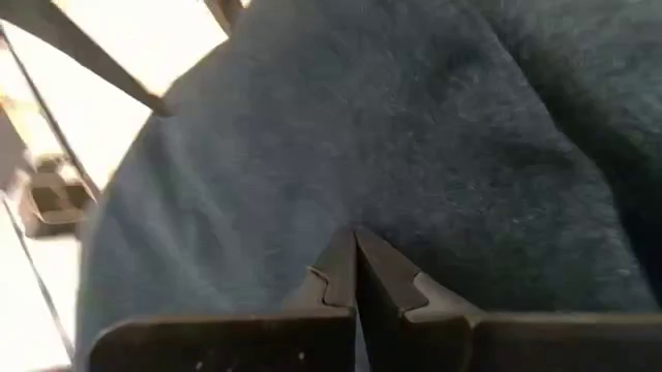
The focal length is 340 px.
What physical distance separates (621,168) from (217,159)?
131 millimetres

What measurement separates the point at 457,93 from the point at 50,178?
1.094ft

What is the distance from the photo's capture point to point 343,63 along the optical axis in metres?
0.111

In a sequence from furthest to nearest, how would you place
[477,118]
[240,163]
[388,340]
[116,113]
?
1. [116,113]
2. [240,163]
3. [477,118]
4. [388,340]

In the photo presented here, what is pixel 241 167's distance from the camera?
0.133 meters

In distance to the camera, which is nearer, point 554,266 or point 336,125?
point 554,266

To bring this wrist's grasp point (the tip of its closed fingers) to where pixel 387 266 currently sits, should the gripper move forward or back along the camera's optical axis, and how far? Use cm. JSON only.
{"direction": "back", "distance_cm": 3.3}

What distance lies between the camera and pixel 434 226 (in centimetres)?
9.7

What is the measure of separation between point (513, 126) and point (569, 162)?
16 millimetres

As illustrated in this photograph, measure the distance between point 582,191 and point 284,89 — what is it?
0.316 ft

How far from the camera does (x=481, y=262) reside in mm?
91

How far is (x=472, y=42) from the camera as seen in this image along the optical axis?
9.2cm

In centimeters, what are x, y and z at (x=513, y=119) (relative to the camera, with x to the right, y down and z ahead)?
(4.9, -1.8, 8.8)

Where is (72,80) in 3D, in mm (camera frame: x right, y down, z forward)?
(-254, -105, 331)

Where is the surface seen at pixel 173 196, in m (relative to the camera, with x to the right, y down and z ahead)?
(-0.070, 0.005, 0.150)

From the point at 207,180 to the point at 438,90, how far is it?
9.8 centimetres

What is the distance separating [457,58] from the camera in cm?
9.4

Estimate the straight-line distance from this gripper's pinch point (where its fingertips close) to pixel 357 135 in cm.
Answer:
3.5

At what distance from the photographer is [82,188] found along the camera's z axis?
291 mm

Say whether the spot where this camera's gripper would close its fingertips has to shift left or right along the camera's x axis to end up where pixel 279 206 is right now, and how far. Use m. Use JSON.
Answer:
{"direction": "left", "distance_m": 0.028}

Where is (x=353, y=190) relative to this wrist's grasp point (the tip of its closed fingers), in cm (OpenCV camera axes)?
(-0.2, -1.7, 0.1)

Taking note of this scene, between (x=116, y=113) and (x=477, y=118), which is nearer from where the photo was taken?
(x=477, y=118)

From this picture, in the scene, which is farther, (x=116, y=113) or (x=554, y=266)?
(x=116, y=113)

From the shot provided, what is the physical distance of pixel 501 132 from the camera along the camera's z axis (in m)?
0.089

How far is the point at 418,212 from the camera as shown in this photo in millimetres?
99

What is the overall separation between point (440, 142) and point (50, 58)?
1.428 feet

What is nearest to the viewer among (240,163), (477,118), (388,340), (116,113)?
(388,340)
